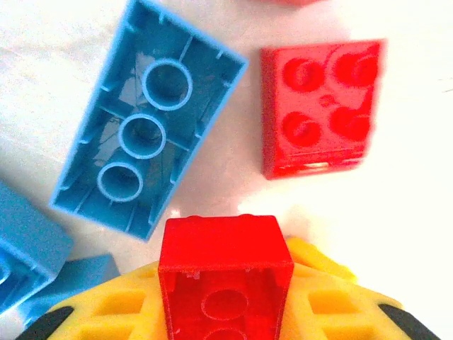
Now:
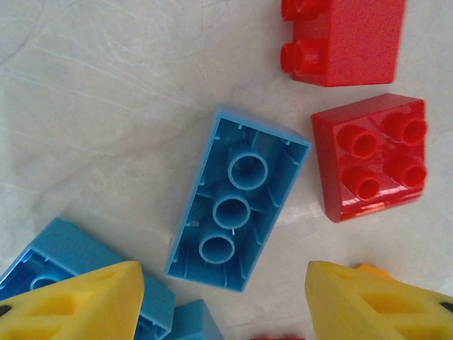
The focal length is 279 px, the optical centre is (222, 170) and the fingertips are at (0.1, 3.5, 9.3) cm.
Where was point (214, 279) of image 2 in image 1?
[115, 222]
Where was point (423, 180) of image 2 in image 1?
[367, 136]
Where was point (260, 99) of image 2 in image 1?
[203, 13]
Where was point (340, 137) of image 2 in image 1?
[285, 71]
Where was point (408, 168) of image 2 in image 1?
[353, 119]
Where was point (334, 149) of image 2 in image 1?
[277, 84]
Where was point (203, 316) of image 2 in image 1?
[104, 271]
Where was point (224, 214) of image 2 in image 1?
[135, 141]
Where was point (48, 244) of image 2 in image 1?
out of view
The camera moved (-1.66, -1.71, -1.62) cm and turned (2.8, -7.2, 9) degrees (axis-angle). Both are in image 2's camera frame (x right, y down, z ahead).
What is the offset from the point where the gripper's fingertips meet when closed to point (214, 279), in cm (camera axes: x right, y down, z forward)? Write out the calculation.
In image 1: (115, 222)
Lens distortion: small
With the camera's turn undone = (115, 222) rotated by (-2.8, 7.2, -9) degrees = (163, 247)
Shift in x = 163 − 214 = -51 px
Pixels from centre = 163 − 222 = -59 px
Depth = (focal length × move right − pixels from centre × move ahead) ÷ shift = (279 × (-1.66) − (-59) × (-1.62)) ÷ (-51) = (-463.14 − 95.58) ÷ (-51) = -558.72 ÷ (-51) = 11.0 cm
Right of the camera = (x − centre x) × depth ÷ focal length = (214 − 222) × 11.0 ÷ 279 = -0.3 cm
Down from the camera = (y − centre y) × depth ÷ focal length = (279 − 170) × 11.0 ÷ 279 = 4.3 cm
Offset = (right, down, depth) − fingertips = (-0.3, 4.3, 11.0) − (0.1, 3.5, 9.3) = (-0.4, 0.8, 1.7) cm
Between the fingers? maybe
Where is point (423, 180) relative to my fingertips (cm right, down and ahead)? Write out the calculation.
In image 1: (367, 136)
Lens distortion: small
With the camera's turn undone = (367, 136) rotated by (-2.8, 7.2, -9) degrees = (407, 121)
Shift in y = 121 − 180 = -59 px
Pixels from centre = 121 − 170 = -49 px
Depth = (focal length × move down − pixels from centre × move ahead) ÷ shift = (279 × (-1.71) − (-49) × (-1.62)) ÷ (-59) = (-477.09 − 79.38) ÷ (-59) = -556.47 ÷ (-59) = 9.4 cm
Right of the camera = (x − centre x) × depth ÷ focal length = (423 − 222) × 9.4 ÷ 279 = 6.8 cm
Down from the camera = (y − centre y) × depth ÷ focal length = (180 − 170) × 9.4 ÷ 279 = 0.3 cm
Offset = (right, down, depth) − fingertips = (6.8, 0.3, 9.4) − (0.1, 3.5, 9.3) = (6.7, -3.2, 0.1) cm
Between the fingers? no
